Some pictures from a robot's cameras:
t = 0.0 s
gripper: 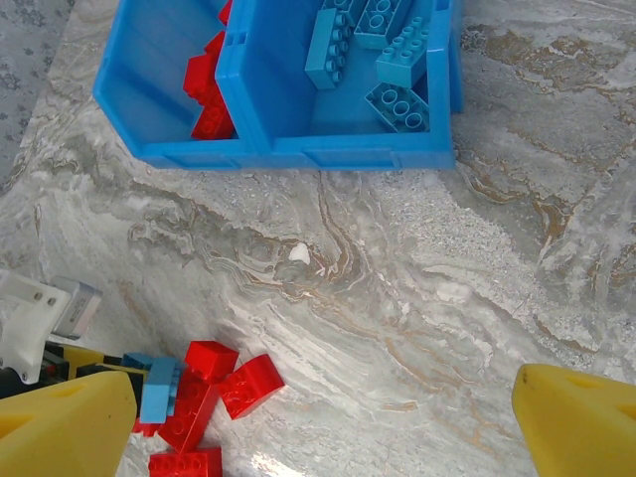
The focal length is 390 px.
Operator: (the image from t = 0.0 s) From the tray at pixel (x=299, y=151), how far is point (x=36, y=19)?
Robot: 0.630 m
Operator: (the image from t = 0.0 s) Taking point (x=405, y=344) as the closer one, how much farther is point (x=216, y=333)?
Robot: 0.071 m
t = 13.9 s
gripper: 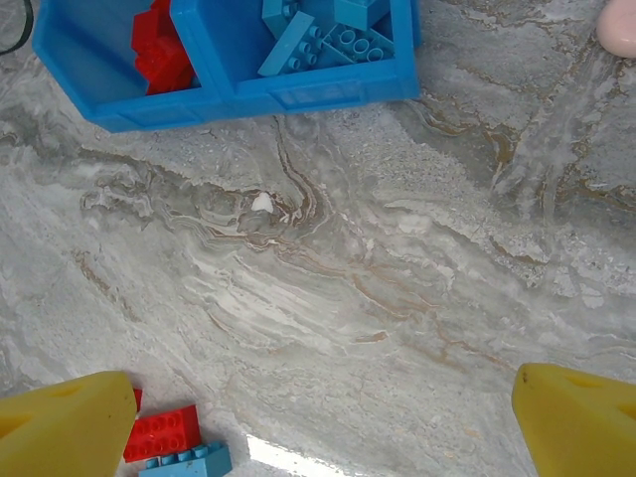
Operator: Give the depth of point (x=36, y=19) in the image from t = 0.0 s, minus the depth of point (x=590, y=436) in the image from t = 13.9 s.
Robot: 0.567 m
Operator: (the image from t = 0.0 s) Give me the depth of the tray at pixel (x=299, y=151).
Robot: 0.307 m
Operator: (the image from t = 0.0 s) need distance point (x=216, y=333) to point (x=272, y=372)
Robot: 0.073 m
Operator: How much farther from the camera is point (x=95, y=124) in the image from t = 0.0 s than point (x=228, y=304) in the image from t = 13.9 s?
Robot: 0.183 m
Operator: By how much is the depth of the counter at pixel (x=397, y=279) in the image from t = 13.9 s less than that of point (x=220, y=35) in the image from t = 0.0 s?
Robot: 0.138 m
